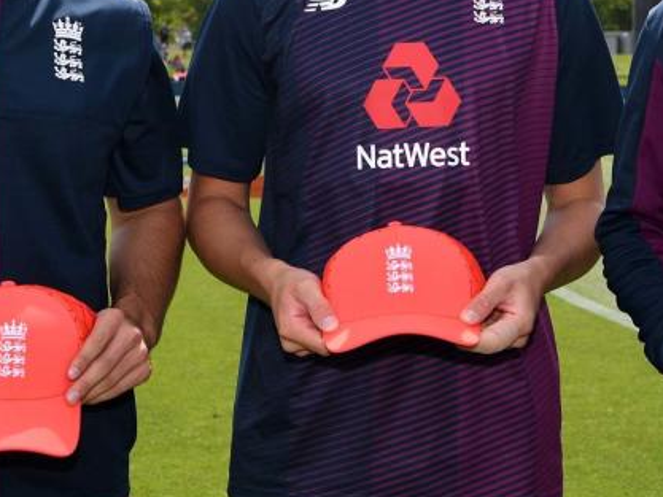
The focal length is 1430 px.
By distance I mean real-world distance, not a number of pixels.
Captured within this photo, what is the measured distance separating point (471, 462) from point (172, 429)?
4.06 metres

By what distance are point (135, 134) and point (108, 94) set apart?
0.64ft

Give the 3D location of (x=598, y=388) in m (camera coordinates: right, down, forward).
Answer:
(1.43, 0.75, 7.69)

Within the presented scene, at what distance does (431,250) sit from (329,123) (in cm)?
44

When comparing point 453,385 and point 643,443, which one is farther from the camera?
point 643,443

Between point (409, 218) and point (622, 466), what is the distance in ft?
11.5

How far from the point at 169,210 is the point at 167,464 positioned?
3317 mm

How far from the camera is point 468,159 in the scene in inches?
122

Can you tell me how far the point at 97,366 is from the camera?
280 cm

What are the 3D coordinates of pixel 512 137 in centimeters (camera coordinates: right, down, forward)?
(40, -25, 317)

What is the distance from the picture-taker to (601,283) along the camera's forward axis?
36.1 ft

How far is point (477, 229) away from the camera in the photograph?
3.12 m

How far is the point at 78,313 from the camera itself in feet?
9.24

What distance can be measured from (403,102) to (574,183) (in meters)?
0.50

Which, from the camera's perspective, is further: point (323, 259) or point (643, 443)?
point (643, 443)

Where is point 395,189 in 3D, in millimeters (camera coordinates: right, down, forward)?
(138, -128, 3117)

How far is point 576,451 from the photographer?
6522 millimetres

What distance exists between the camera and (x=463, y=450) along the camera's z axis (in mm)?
3144

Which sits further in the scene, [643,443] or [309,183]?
[643,443]

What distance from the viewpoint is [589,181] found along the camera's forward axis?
3.37 m

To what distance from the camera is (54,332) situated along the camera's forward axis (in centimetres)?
277
